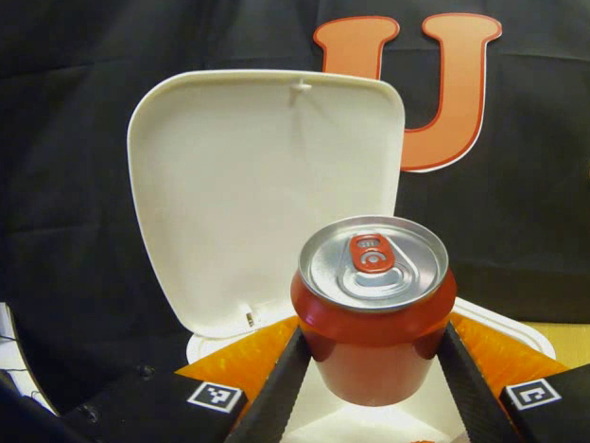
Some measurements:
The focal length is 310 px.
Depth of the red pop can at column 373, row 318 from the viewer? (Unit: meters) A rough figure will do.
0.09 meters
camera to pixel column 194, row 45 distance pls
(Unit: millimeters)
522 millimeters
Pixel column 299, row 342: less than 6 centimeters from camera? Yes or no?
no
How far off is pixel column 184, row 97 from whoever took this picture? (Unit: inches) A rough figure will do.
5 inches
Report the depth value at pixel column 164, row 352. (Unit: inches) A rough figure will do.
28 inches
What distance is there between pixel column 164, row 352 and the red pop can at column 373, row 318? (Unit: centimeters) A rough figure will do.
81 centimeters
